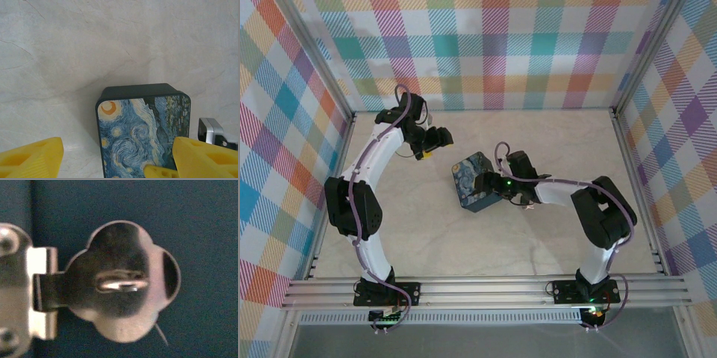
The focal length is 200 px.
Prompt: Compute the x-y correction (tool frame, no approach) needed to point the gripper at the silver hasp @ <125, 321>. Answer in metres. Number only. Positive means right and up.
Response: [0.006, 0.005]

